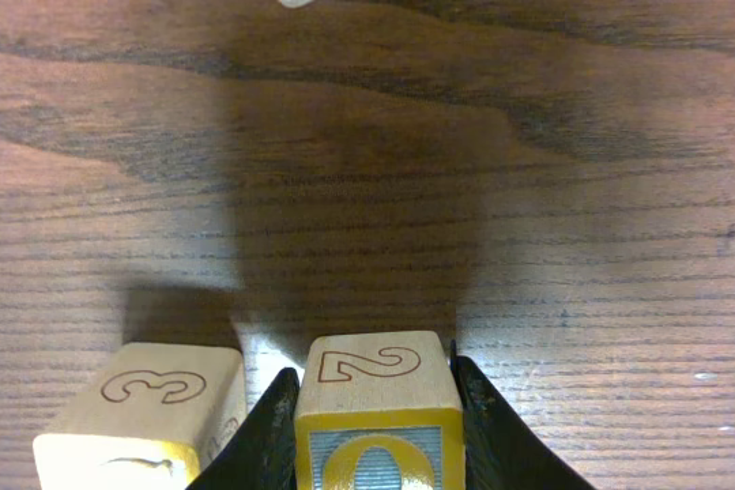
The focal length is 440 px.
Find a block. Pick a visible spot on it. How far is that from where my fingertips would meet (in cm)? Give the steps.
Where the fingertips would meet: at (363, 405), depth ≈ 9.5 cm
Block: at (379, 407), depth ≈ 7.5 cm
Forward = object depth − fingertip depth = 7.5 − 9.5 = -2.0 cm
Right of the fingertips ≈ 0.3 cm
Down from the fingertips ≈ -0.7 cm
Distance = √(forward² + right² + down²) = √((-2.0)² + 0.3² + (-0.7)²) = 2.1 cm
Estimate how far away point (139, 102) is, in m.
0.088
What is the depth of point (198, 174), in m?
0.092
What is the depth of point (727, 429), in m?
0.109
